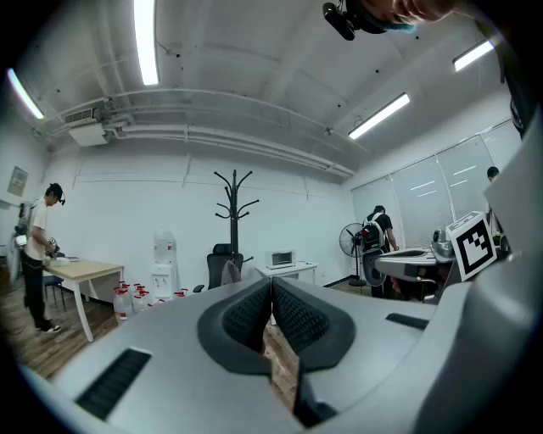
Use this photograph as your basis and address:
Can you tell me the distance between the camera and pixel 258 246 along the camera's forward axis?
7.500ft

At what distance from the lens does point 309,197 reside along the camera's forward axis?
116.90 inches

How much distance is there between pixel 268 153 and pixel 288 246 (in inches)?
73.41

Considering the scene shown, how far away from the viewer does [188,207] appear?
1.942 metres

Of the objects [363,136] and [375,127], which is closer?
[375,127]

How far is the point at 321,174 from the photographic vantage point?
3.349 metres

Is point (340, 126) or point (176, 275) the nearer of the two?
point (176, 275)

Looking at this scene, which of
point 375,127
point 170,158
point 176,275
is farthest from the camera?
point 375,127

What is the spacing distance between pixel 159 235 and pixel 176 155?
1542 mm

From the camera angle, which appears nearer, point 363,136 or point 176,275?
point 176,275

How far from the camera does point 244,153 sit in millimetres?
2573

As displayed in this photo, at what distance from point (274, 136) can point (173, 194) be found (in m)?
2.488

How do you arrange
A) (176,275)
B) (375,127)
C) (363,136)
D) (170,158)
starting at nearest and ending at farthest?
1. (176,275)
2. (170,158)
3. (375,127)
4. (363,136)

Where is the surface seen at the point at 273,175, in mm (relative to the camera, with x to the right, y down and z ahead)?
(34, -876, 2721)

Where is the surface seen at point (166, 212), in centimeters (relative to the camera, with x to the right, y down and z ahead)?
(-174.2, -6.0, 177.6)

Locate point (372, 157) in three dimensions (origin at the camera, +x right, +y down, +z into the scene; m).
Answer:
(2.644, -1.546, 2.686)

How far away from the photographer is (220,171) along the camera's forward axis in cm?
228.2

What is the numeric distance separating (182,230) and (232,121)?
2.362 metres

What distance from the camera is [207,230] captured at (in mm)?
2001

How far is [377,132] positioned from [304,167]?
7.437 feet

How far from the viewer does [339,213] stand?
327.7 cm

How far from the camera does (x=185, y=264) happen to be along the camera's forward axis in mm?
1759

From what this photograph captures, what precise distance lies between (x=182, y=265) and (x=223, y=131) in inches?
88.55
